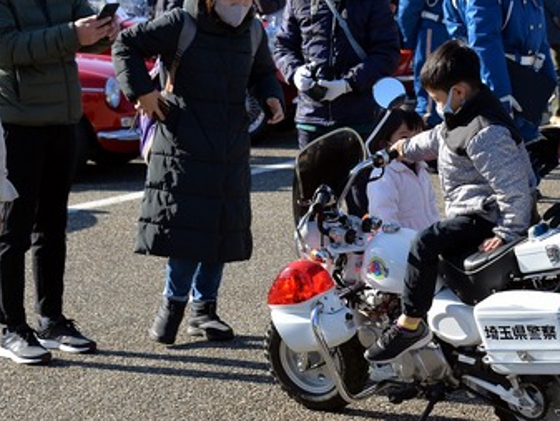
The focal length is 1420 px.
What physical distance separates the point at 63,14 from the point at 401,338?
7.69 feet

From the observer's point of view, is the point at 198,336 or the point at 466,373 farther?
the point at 198,336

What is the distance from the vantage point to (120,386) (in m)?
6.18

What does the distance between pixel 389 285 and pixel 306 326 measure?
382mm

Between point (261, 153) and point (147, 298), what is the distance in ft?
17.0

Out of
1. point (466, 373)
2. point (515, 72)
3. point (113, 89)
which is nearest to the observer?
point (466, 373)

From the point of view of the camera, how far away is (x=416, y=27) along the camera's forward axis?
377 inches

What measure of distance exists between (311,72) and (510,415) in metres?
2.65

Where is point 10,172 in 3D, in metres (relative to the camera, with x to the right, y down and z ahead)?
(-1.19, -0.17, 6.34)

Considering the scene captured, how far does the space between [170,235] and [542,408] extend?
6.80 ft

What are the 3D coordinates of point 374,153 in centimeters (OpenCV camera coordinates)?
(37, -22, 555)

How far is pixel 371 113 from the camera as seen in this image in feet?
24.2

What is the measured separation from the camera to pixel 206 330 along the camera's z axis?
6.80 meters

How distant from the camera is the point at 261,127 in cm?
1317

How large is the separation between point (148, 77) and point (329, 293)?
150 centimetres

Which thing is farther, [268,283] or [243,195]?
[268,283]

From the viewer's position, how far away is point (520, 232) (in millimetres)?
5082

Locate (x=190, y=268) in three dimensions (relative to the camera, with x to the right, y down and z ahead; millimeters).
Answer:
(-414, 268, 6626)

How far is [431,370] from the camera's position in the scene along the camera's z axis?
5.36m

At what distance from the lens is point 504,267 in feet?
16.7

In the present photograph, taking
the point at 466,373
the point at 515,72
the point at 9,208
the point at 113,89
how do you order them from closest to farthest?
the point at 466,373, the point at 9,208, the point at 515,72, the point at 113,89

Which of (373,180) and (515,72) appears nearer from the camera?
(373,180)

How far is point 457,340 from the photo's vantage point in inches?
206
